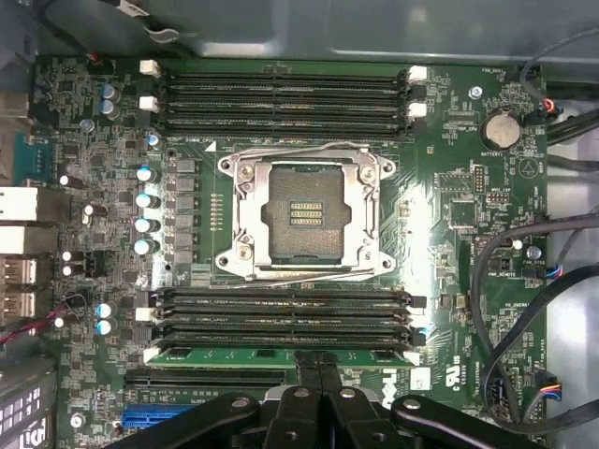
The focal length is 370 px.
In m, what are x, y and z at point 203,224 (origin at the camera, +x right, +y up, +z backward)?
(-0.056, 0.002, -0.216)

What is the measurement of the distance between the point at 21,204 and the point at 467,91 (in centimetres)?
25.5

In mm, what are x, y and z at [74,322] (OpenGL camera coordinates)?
(-129, -54, -210)

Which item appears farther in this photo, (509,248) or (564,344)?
(564,344)

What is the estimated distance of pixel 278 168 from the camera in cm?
21.4

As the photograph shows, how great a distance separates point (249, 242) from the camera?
8.33 inches

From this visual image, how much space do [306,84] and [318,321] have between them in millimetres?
138

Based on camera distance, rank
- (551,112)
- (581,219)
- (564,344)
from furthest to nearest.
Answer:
(564,344), (551,112), (581,219)

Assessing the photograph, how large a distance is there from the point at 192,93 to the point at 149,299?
0.120 meters

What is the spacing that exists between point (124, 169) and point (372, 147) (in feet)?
0.481

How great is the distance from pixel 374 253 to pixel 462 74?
0.122m

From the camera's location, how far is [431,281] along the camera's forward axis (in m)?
0.217

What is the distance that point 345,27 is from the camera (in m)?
0.189

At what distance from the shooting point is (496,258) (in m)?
0.214

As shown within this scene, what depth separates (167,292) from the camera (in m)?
0.207

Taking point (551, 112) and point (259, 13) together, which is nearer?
point (259, 13)

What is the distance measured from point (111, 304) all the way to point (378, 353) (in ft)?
0.508

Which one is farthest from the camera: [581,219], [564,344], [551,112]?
[564,344]

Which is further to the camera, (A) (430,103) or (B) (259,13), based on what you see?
(A) (430,103)

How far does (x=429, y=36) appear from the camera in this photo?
19.6 centimetres

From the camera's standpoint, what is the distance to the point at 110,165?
8.52 inches

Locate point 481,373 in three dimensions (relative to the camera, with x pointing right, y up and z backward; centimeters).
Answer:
(10.6, -8.4, -21.2)

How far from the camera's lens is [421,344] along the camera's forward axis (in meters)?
0.198
